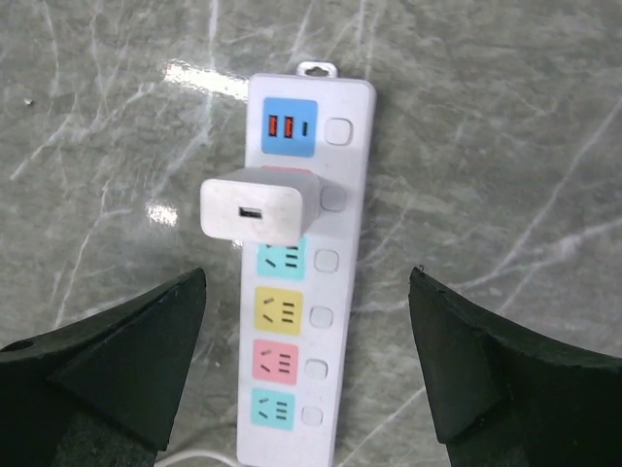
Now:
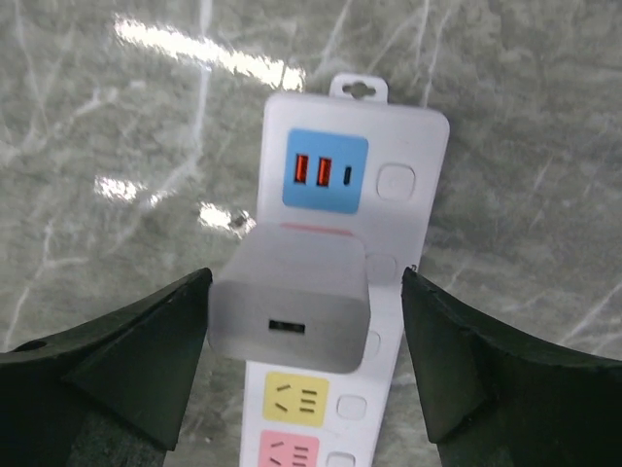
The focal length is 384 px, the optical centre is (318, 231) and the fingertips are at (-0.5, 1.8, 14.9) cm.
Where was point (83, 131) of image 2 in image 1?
[131, 114]
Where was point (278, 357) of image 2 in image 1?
[247, 236]
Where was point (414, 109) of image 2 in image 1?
[350, 79]
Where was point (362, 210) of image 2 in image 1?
[317, 154]
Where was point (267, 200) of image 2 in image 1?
[252, 150]
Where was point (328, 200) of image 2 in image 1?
[293, 148]
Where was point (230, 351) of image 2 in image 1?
[216, 233]
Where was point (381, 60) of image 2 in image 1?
[333, 52]
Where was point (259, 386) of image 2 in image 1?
[250, 300]
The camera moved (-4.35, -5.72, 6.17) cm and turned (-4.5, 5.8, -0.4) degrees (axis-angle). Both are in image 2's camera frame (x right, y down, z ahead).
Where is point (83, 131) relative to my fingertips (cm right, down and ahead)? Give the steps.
Same point in image 1: (131, 114)
Lens distortion: small
With the camera's turn undone = (131, 114) rotated by (4.5, -5.8, 0.4) degrees = (75, 71)
Shift in y = 71 − 131 = -60 px
Pixels from centre = 71 − 231 = -160 px
Depth = (focal length × move down − pixels from centre × move ahead) ÷ shift = (384 × (-5.72) − (-160) × 6.17) ÷ (-60) = (-2196.48 − (-987.2)) ÷ (-60) = -1209.28 ÷ (-60) = 20.2 cm
Right of the camera ≈ -12.6 cm
Down from the camera ≈ -5.3 cm
From the fingertips = (right, down, depth) − fingertips = (-12.6, -5.3, 20.2) − (-0.5, 1.8, 14.9) = (-12.1, -7.1, 5.3) cm
Between the fingers? no
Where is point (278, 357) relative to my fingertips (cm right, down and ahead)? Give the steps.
Same point in image 1: (247, 236)
Lens distortion: small
With the camera's turn undone = (247, 236) rotated by (4.5, -5.8, 0.4) degrees = (206, 205)
Shift in y = 205 − 357 = -152 px
Pixels from centre = 205 − 231 = -26 px
Depth = (focal length × move down − pixels from centre × move ahead) ÷ shift = (384 × (-5.72) − (-26) × 6.17) ÷ (-152) = (-2196.48 − (-160.42)) ÷ (-152) = -2036.06 ÷ (-152) = 13.4 cm
Right of the camera = (x − centre x) × depth ÷ focal length = (278 − 318) × 13.4 ÷ 384 = -1.4 cm
Down from the camera = (y − centre y) × depth ÷ focal length = (357 − 231) × 13.4 ÷ 384 = 4.4 cm
From the fingertips = (right, down, depth) − fingertips = (-1.4, 4.4, 13.4) − (-0.5, 1.8, 14.9) = (-0.9, 2.6, -1.5) cm
Between the fingers? maybe
